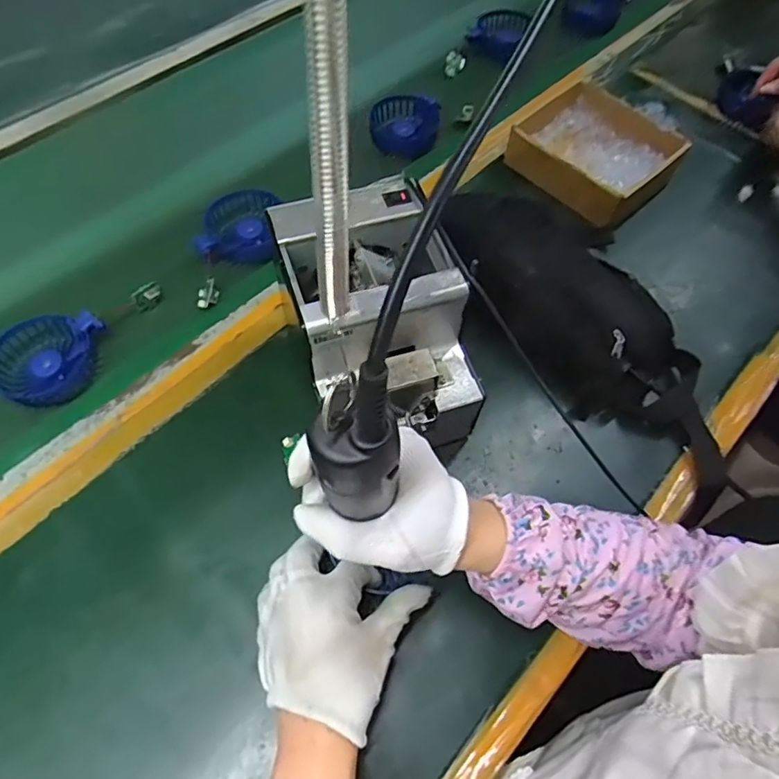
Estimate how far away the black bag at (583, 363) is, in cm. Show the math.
Endpoints: (461, 193), (706, 512)
True span ≈ 37.8 cm
Apparent span = √((706 - 461)² + (512 - 193)²) = 402 px
Focal length ≈ 560 px
Depth = focal length · true span / apparent span = 560 · 37.8 / 402 = 52.7 cm
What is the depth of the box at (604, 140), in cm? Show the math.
Endpoints: (538, 109), (659, 192)
True span ≈ 16.3 cm
Apparent span = √((659 - 538)² + (192 - 109)²) = 147 px
Depth = focal length · true span / apparent span = 560 · 16.3 / 147 = 62.1 cm
